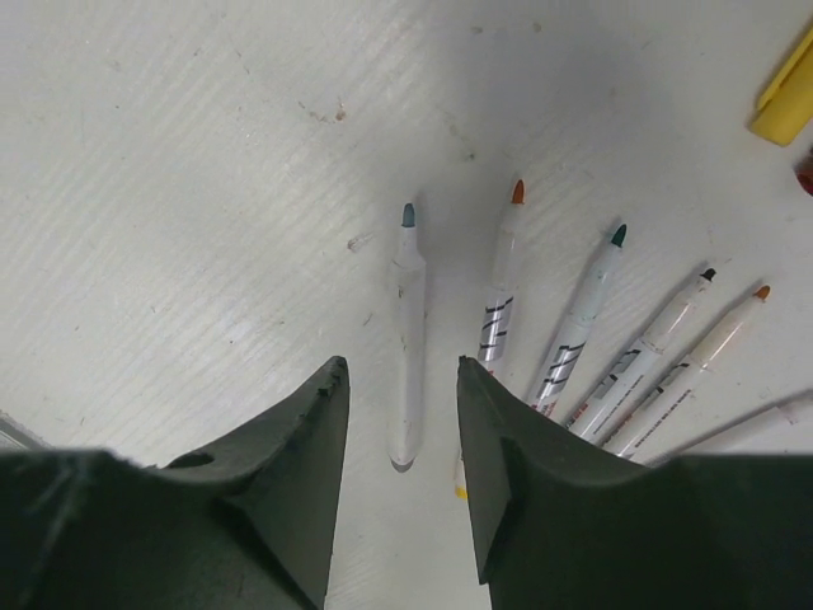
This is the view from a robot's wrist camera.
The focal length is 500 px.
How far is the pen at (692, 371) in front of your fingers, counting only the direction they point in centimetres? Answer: 1.3 cm from the fingertips.
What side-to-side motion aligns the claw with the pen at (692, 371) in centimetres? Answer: Best guess: 10.3 cm right.
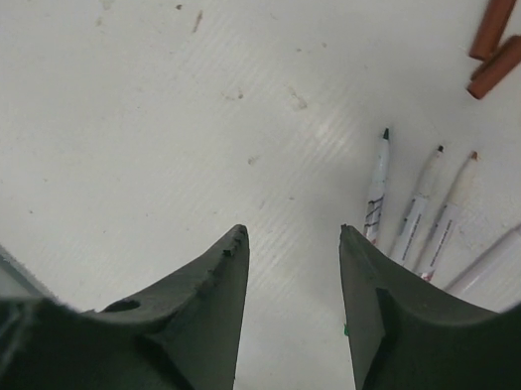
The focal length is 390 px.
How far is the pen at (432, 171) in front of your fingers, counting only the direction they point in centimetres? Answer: 7.6 cm from the fingertips.
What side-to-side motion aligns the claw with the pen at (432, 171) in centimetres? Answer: Best guess: 8.3 cm right.
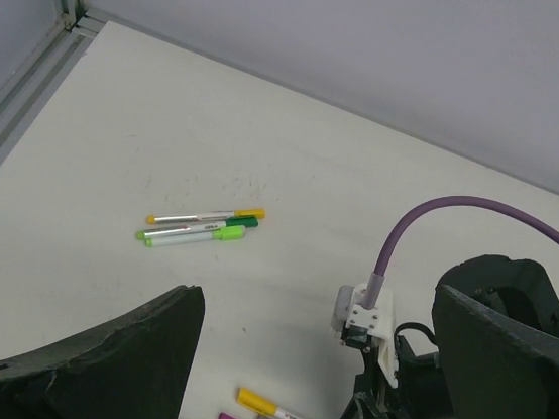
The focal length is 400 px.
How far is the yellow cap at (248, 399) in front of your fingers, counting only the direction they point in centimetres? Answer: 4.8 cm from the fingertips.
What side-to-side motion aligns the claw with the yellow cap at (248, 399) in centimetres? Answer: Best guess: 6.5 cm left.
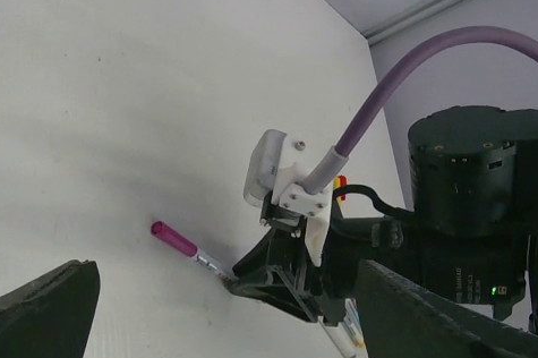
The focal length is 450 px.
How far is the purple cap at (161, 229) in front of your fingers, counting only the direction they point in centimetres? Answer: 12.7 cm from the fingertips.
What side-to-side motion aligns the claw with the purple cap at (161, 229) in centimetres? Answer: Best guess: 4.9 cm left.
